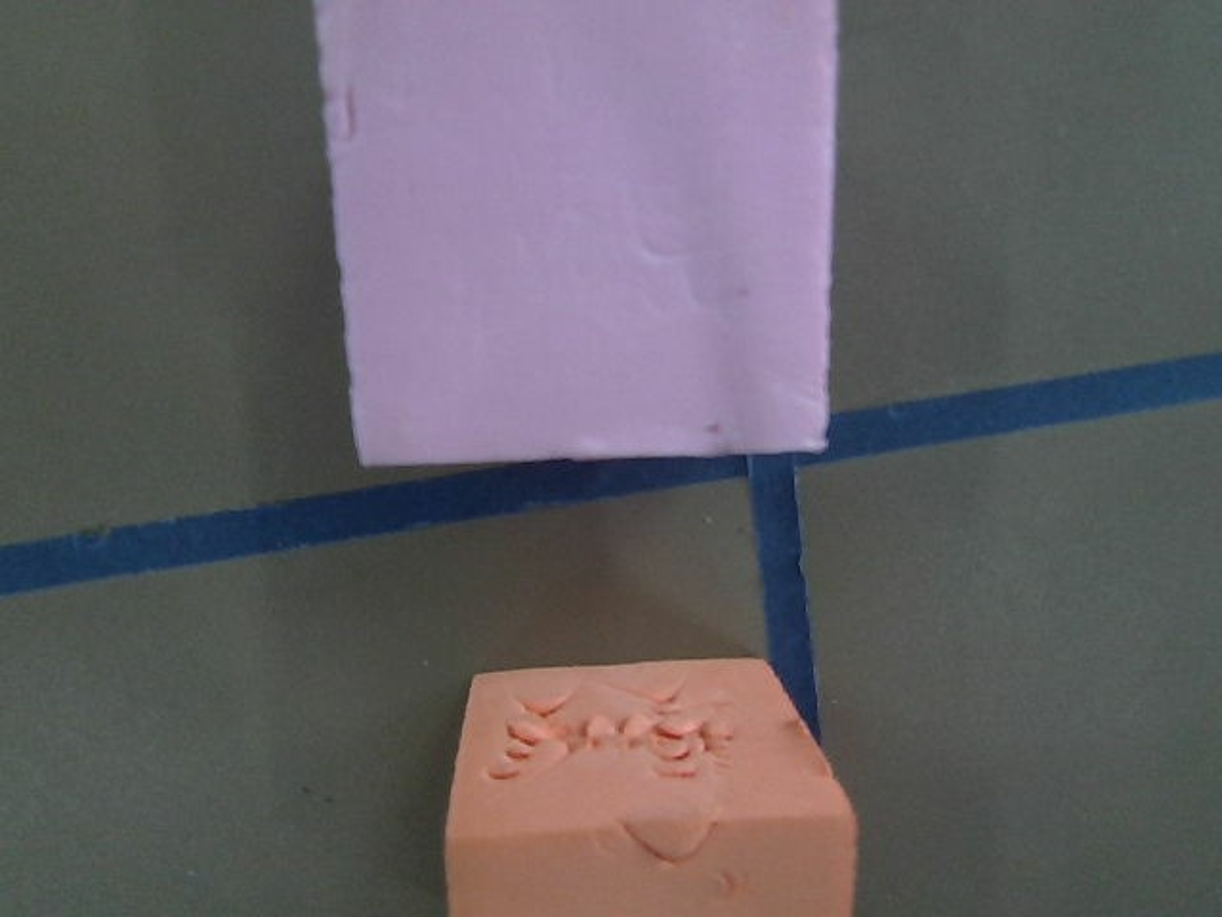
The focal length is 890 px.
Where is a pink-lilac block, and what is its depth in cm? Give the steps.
Location: (583, 230)
Opposite edges: (337, 232), (831, 232)
Size in pixels = 831 − 337 = 494 px
True size ≈ 6.2 cm
Depth = focal length × true size / size in pixels = 890 × 6.2 / 494 = 11.2 cm
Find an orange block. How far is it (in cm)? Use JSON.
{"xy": [646, 803], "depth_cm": 12.7}
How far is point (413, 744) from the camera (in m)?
0.186
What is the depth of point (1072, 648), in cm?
19.6
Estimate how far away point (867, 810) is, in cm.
19.9
